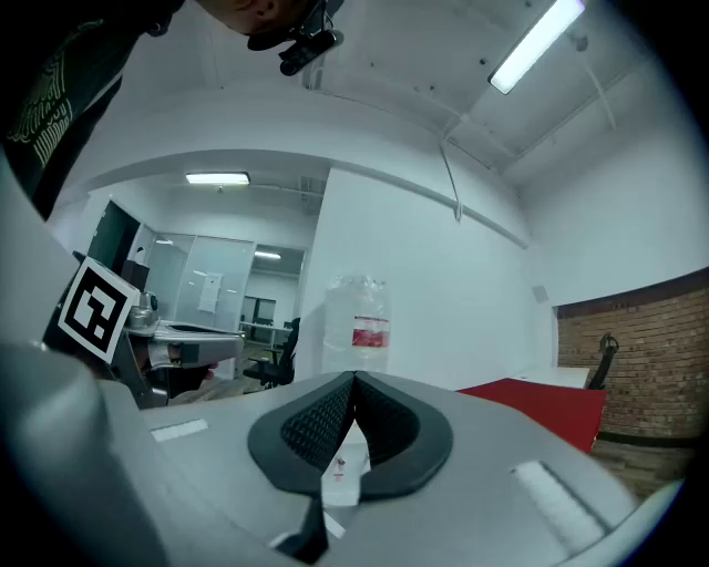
<question>The spot at [357, 320] is how far from the camera in meters? Just the number.</question>
<answer>0.521</answer>
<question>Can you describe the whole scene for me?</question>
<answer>A gripper is seen up close in an indoor room with pale walls and bright ceiling lights. Behind it are a clear plastic package with a label, a red surface to the right, and glass partitions and another gripper-like device with a square black-and-white marker to the left. Part of a person wearing dark clothing is visible at the top left.</answer>
<question>From the camera's point of view, how much farther is point [224, 270] than point [410, 370] in meters? Just the number.</question>
<answer>1.554</answer>
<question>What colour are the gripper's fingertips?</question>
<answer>The gripper's fingertips are black.</answer>
<question>In this image, is point [380, 135] over 0.6 m away from the camera? Return a boolean.</question>
<answer>True</answer>
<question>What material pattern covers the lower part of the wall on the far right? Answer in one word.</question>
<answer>Brick</answer>
